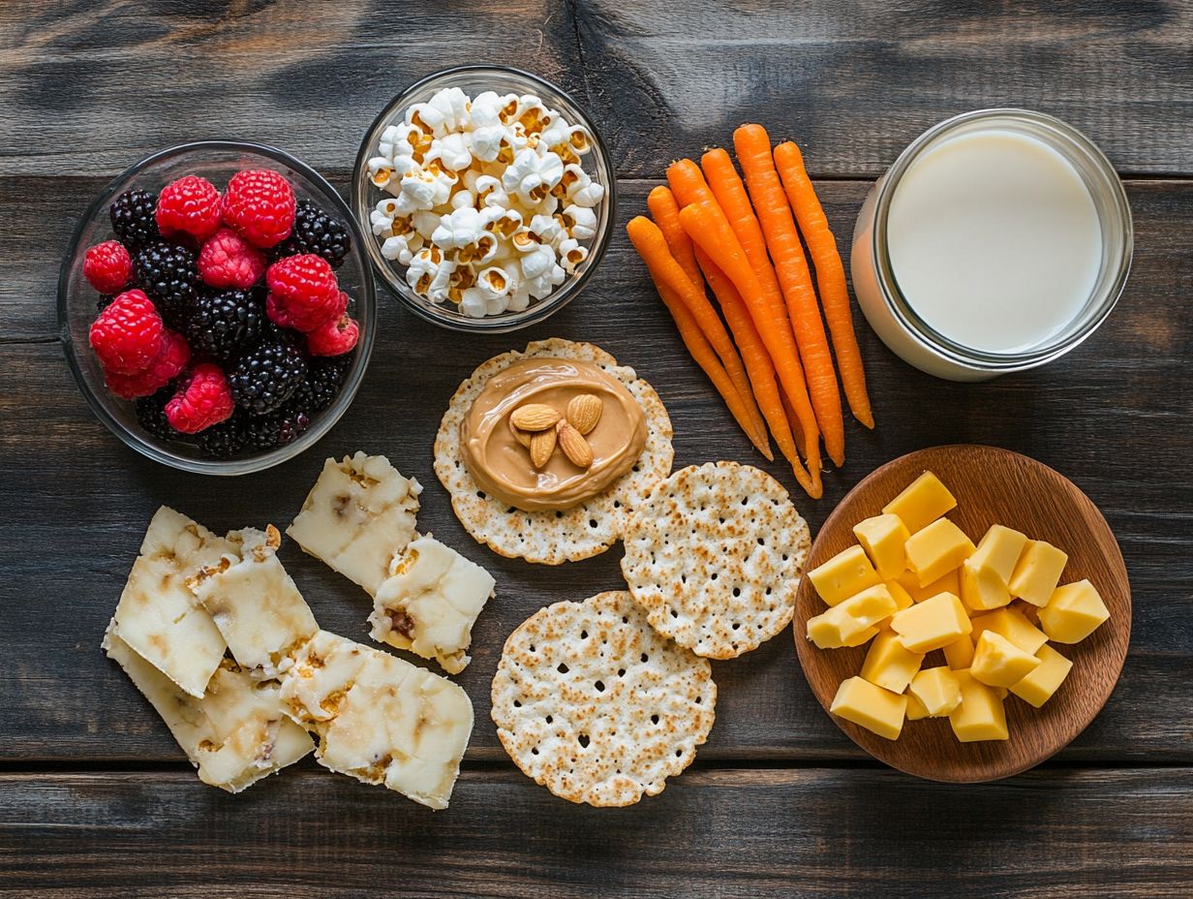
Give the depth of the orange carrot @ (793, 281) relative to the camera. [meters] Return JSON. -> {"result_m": 0.559}
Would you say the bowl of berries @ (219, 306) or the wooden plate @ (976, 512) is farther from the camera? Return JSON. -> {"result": "wooden plate"}
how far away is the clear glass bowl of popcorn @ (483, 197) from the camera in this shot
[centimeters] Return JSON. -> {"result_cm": 51.1}
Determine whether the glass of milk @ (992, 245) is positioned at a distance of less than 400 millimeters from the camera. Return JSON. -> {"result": false}
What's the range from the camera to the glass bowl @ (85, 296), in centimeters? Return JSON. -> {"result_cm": 52.9}
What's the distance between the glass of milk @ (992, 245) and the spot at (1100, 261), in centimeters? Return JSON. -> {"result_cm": 4.4}
